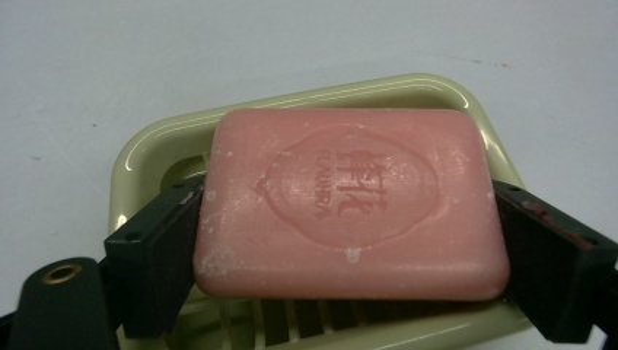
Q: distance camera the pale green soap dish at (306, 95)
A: 0.108m
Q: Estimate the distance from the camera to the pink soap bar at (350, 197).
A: 0.072m
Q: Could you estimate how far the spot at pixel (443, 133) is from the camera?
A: 0.078m
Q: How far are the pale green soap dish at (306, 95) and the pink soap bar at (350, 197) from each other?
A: 0.050m
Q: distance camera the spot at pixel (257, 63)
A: 0.156m
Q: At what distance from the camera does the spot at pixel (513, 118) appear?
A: 0.141m
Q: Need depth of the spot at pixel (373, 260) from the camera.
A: 0.067m
